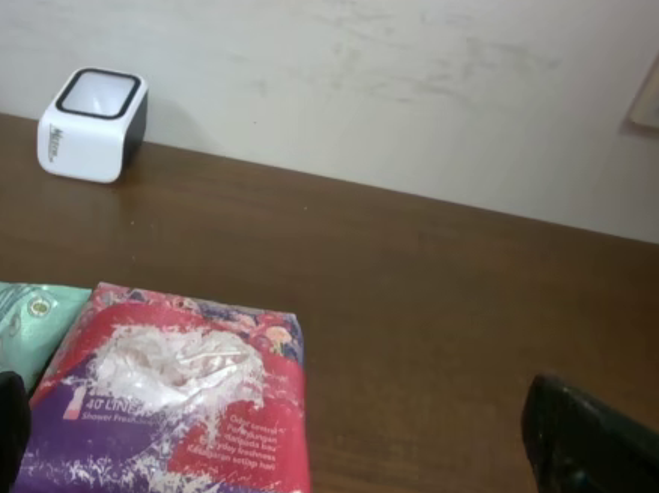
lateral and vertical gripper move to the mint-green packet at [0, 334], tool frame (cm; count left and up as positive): (15, -10)
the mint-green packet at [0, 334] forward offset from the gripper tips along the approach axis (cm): 14
